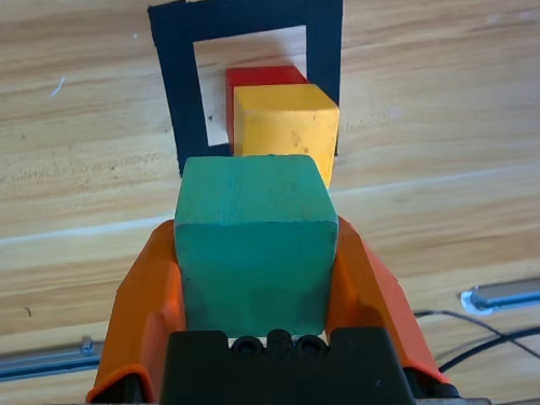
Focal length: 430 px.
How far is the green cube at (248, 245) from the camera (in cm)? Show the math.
Actual span ≈ 4.2 cm
Edge pixels: (175, 247), (336, 243)
Apparent span = √((336 - 175)² + (247 - 243)²) = 161 px
Depth = focal length · actual span / apparent span = 430 · 4.2 / 161 = 11.2 cm
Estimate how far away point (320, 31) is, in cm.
23.3
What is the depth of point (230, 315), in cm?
12.4
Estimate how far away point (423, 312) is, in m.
0.366
